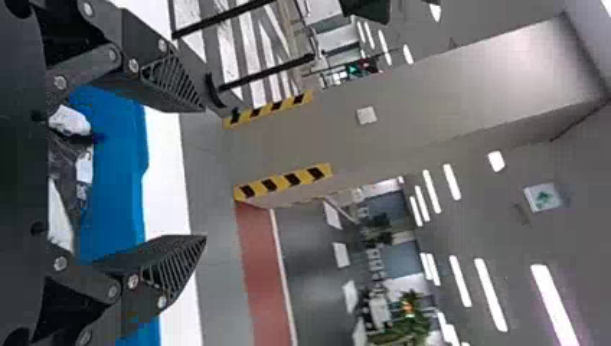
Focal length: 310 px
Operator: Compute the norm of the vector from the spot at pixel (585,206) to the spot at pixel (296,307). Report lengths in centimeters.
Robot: 280.3
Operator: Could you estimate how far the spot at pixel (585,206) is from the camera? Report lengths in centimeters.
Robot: 256.3
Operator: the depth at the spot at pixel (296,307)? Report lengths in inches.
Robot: 131.5
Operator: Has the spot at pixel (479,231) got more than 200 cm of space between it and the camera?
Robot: yes
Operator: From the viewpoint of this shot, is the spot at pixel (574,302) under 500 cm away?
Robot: yes
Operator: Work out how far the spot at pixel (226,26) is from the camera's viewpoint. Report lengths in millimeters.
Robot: 3445
